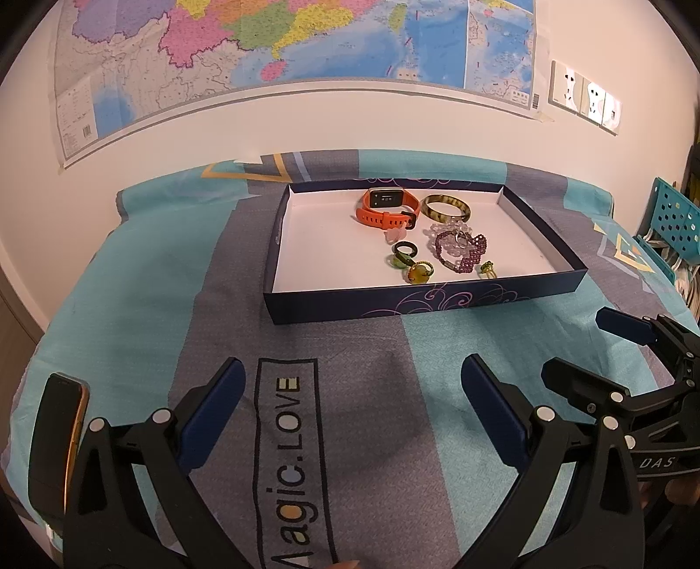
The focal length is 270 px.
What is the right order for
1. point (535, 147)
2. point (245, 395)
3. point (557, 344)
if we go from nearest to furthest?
point (245, 395), point (557, 344), point (535, 147)

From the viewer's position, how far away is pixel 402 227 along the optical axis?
0.271 m

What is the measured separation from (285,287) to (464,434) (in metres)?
0.171

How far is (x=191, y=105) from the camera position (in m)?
0.285

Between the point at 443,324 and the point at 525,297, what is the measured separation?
0.088m

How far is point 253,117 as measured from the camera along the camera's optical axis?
0.319 m

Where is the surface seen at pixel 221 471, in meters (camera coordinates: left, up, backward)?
(0.073, -0.105, -0.109)

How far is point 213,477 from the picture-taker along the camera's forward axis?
10.5 centimetres

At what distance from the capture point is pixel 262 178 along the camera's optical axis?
0.365m

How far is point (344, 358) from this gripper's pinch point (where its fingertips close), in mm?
44

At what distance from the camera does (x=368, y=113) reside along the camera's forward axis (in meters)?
0.332

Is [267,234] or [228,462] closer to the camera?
[228,462]

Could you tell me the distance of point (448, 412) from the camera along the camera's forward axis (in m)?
0.141

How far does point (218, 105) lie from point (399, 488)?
0.466m

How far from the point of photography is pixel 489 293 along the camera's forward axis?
7.51 inches

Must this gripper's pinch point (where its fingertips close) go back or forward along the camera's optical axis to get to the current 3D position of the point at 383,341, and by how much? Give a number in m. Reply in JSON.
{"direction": "forward", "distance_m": 0.051}

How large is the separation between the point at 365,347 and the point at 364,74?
1.147 feet

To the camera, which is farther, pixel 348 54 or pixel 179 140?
pixel 179 140

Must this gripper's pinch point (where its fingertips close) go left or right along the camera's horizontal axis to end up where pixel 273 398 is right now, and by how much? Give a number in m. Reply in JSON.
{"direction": "left", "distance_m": 0.047}

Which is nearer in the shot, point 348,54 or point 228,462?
point 228,462

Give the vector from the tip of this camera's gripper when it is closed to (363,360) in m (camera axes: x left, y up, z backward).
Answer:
(-0.007, -0.016, -0.040)

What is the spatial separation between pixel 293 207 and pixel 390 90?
0.219 meters

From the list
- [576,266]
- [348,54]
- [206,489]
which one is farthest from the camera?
[348,54]

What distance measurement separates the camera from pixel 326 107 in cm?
32.2

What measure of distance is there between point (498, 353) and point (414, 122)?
33.7 centimetres

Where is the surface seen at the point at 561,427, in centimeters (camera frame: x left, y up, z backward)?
(-6.3, -4.4, -5.4)

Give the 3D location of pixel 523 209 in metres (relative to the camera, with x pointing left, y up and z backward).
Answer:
(-0.222, 0.094, -0.289)
